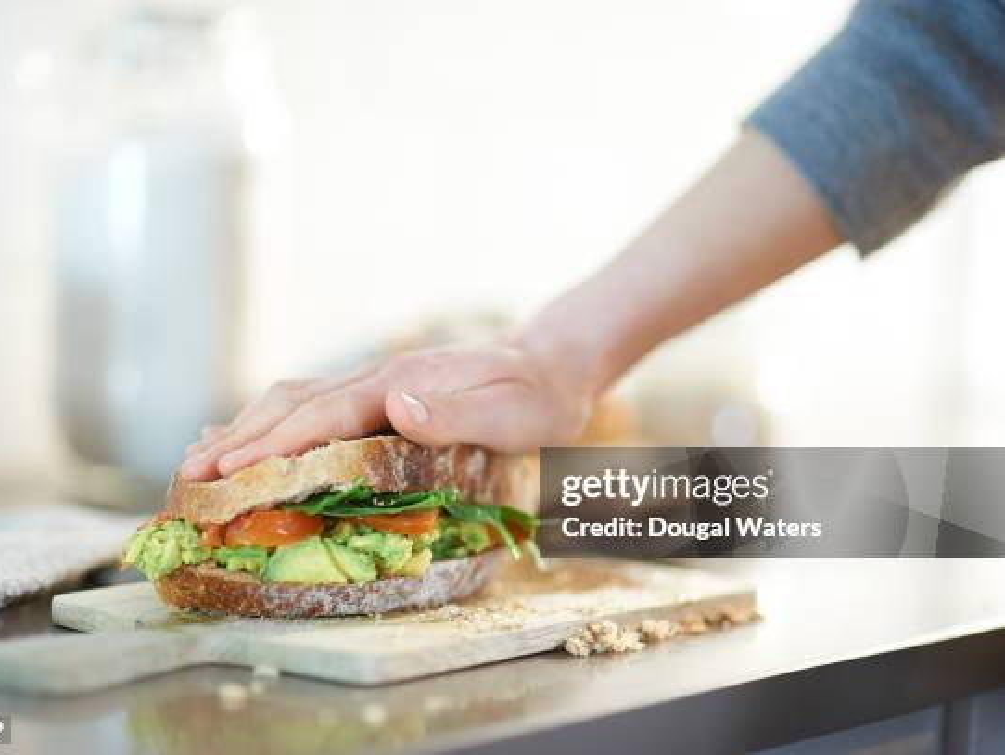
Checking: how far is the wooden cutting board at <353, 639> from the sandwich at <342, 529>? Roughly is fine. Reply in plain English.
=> Around 63 millimeters.
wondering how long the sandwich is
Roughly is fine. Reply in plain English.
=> 143 millimeters or so.
